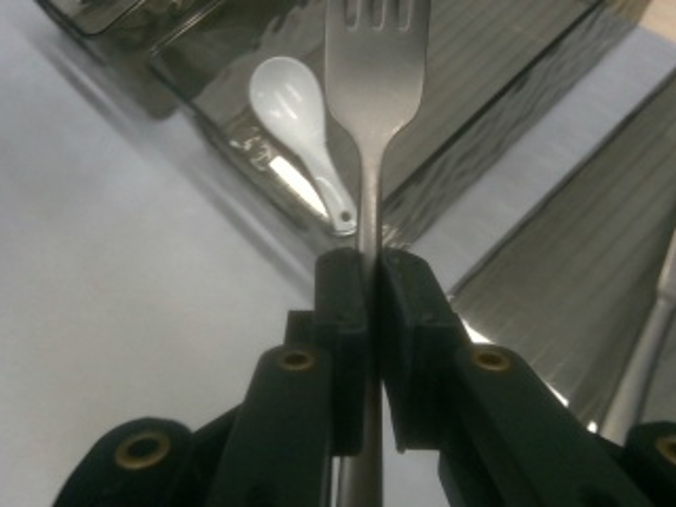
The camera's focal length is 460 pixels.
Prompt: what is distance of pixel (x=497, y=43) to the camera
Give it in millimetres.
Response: 302 millimetres

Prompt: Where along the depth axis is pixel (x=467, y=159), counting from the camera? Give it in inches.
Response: 8.9 inches

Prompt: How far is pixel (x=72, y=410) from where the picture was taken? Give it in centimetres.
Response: 24.8 centimetres

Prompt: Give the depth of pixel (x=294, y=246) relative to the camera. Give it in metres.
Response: 0.269 metres

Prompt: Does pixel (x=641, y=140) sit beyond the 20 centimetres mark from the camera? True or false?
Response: True

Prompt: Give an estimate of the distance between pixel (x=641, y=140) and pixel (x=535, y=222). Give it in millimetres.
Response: 81 millimetres

